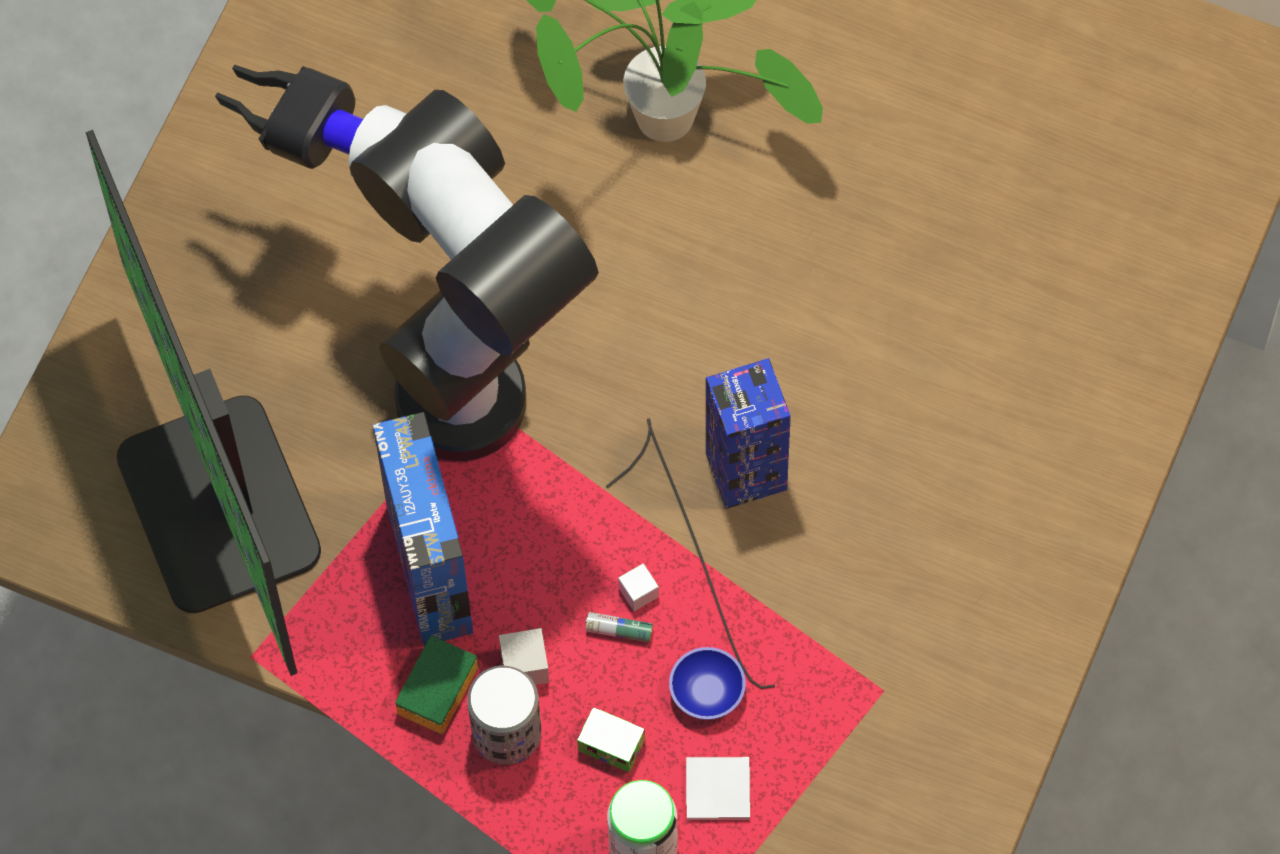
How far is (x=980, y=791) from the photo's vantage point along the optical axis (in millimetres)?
4659

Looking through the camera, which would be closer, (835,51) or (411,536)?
(411,536)

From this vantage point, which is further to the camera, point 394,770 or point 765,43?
point 394,770

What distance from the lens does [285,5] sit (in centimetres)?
504.2

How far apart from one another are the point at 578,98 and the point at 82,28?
1.508 m

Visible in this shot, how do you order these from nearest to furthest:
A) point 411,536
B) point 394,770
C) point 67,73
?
point 411,536 → point 394,770 → point 67,73

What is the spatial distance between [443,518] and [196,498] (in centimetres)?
37.2

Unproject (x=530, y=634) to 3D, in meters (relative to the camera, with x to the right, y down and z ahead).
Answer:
(-0.116, 0.220, 4.686)

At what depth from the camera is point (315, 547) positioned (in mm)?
4767

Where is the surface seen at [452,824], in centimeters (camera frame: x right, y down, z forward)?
(-23.4, 49.5, 551.1)

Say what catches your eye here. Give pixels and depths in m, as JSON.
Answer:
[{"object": "box", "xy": [423, 527], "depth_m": 4.542}, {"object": "jar", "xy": [642, 820], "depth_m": 4.517}]

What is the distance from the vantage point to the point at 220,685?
18.332 ft

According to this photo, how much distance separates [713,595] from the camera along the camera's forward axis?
4.748 meters

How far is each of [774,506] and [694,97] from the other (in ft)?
1.544

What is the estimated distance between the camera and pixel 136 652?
560.7cm

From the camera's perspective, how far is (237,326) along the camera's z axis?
4.883m

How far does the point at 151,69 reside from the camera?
593.6cm

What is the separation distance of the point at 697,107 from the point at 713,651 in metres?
0.629
